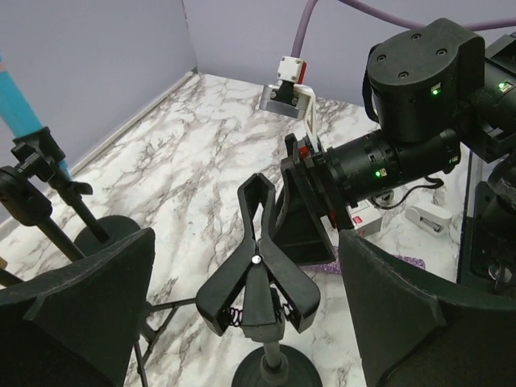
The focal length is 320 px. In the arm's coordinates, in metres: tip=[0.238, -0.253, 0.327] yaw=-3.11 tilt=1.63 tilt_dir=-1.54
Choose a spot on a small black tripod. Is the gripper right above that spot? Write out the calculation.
Small black tripod: at (256, 265)
Going straight down, the gripper lands at: (246, 237)
Offset right in the picture ~ 0.004 m
Offset up in the picture ~ -0.016 m
Picture right, in the arm's axes = (cos(yaw), sin(yaw)) = (cos(-3.11), sin(-3.11)) = (-1.000, -0.032)
Picture up, in the arm's axes = (-sin(yaw), cos(yaw)) = (0.032, -1.000)
Move = offset right * picture right + offset up * picture up = 0.004 * (-1.000, -0.032) + (-0.016) * (0.032, -1.000) = (-0.005, 0.016) m
New position = tip + move = (0.238, -0.253) + (-0.005, 0.016) = (0.233, -0.237) m
Length of the move = sqrt((-0.005)**2 + 0.016**2) = 0.017 m
Lined up (within 0.02 m)? 0.017 < 0.02, so yes
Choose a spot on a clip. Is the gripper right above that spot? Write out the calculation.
Clip: at (429, 217)
Going straight down, the gripper lands at: (246, 237)
Offset right in the picture ~ 0.254 m
Offset up in the picture ~ 0.229 m
Picture right, in the arm's axes = (cos(yaw), sin(yaw)) = (cos(-3.11), sin(-3.11)) = (-1.000, -0.032)
Picture up, in the arm's axes = (-sin(yaw), cos(yaw)) = (0.032, -1.000)
Move = offset right * picture right + offset up * picture up = 0.254 * (-1.000, -0.032) + 0.229 * (0.032, -1.000) = (-0.247, -0.237) m
New position = tip + move = (0.238, -0.253) + (-0.247, -0.237) = (-0.009, -0.490) m
Length of the move = sqrt((-0.247)**2 + (-0.237)**2) = 0.342 m
Lined up (within 0.02 m)? 0.342 >= 0.02, so no
